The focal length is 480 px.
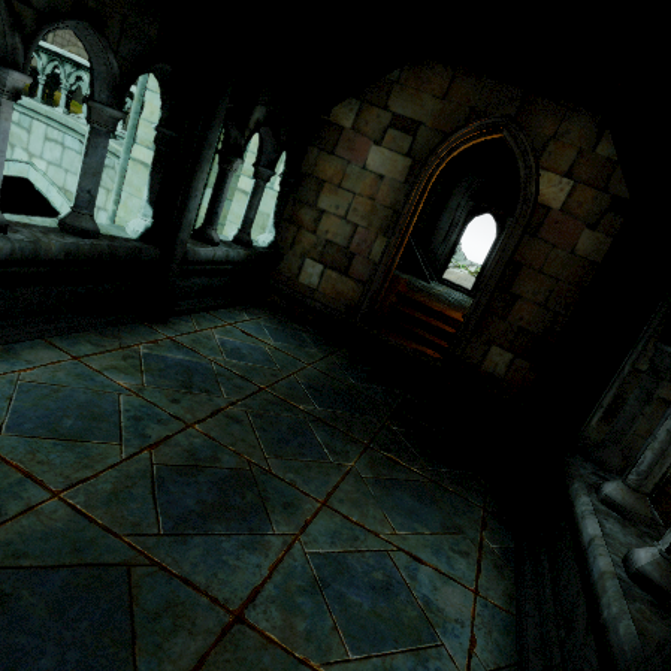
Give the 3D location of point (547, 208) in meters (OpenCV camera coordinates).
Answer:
(3.28, -1.95, 7.44)

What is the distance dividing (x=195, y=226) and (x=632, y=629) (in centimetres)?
870

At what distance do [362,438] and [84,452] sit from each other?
2830mm

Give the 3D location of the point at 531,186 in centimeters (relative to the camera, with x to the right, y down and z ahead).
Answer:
(300, -227, 740)

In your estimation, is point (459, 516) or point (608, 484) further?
point (459, 516)

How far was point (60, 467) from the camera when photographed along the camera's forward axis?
3221 mm

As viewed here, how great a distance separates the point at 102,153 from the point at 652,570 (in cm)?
555

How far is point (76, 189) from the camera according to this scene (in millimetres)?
4843

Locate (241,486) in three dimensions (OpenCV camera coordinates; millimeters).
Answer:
(-743, 1199, 3737)

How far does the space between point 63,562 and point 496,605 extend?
3000 millimetres

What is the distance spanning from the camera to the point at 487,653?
306 centimetres

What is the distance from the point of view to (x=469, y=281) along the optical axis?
23.0 m

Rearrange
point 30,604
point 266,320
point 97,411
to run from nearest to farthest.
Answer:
point 30,604, point 97,411, point 266,320

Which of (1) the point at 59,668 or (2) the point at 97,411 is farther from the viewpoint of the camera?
(2) the point at 97,411

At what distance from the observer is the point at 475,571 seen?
3834 millimetres

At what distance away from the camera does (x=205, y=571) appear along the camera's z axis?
9.37 ft

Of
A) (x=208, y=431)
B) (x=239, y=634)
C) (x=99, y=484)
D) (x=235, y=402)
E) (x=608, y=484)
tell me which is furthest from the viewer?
(x=235, y=402)

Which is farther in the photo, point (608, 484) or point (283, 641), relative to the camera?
point (608, 484)

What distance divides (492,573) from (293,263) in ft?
21.1

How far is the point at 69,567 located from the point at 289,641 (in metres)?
1.27

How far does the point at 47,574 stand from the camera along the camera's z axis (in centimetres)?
247

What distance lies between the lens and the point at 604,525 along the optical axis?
327 centimetres

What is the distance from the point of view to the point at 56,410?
3766 mm
